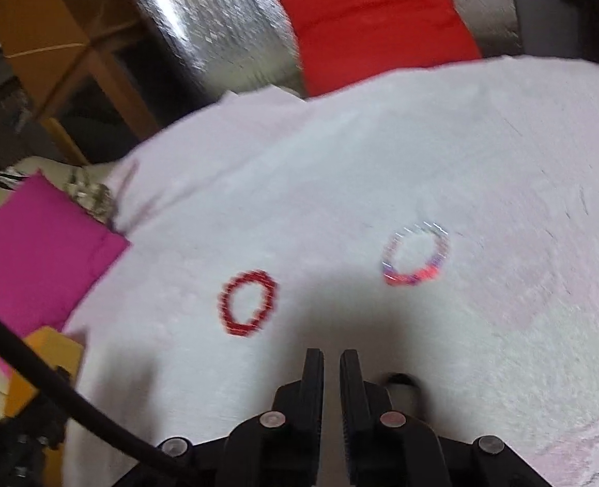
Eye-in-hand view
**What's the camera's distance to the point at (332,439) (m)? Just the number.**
0.152

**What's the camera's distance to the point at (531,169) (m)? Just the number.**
0.214

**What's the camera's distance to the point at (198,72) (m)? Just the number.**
0.894

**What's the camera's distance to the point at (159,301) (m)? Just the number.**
0.330

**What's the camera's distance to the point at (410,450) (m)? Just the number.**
0.061

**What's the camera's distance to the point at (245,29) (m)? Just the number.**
0.773

